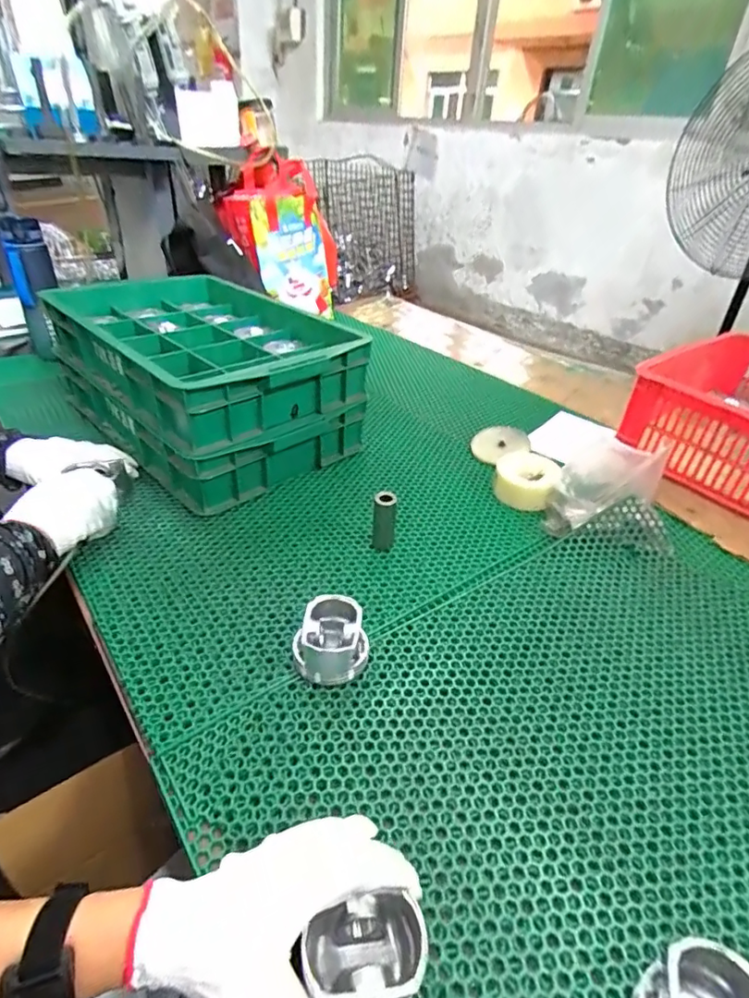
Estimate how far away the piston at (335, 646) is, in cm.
52.4
